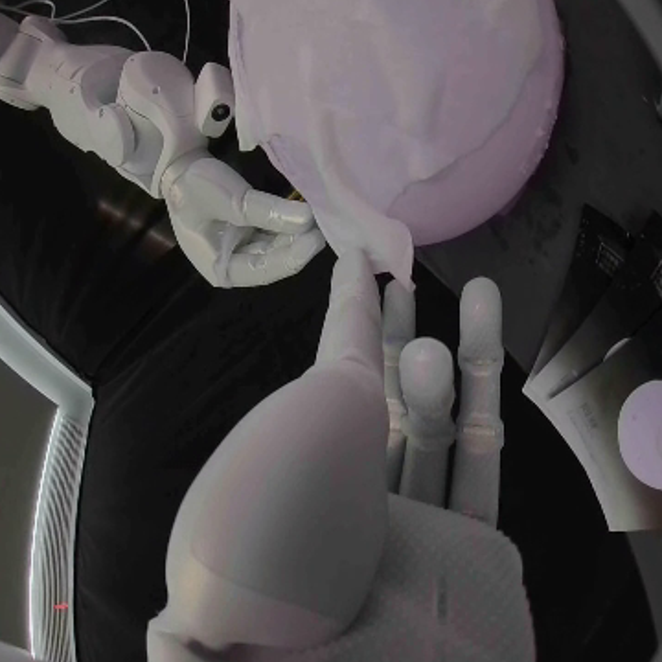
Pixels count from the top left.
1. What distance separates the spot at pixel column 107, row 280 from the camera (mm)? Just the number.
929
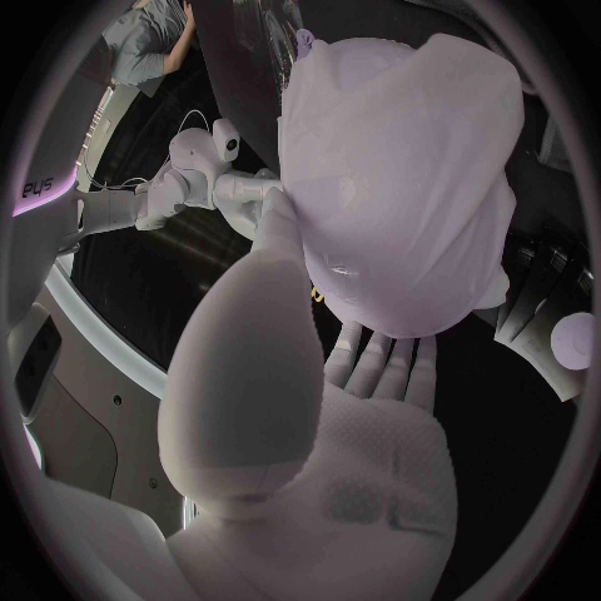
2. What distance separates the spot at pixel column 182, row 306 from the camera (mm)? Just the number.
1077
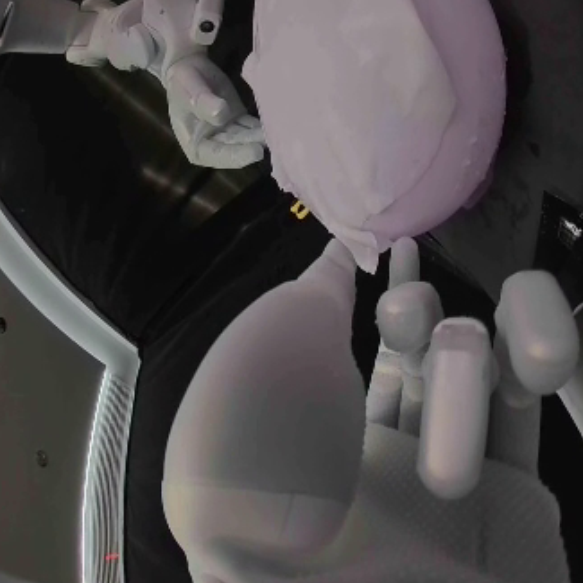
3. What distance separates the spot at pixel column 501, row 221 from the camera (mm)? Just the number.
163
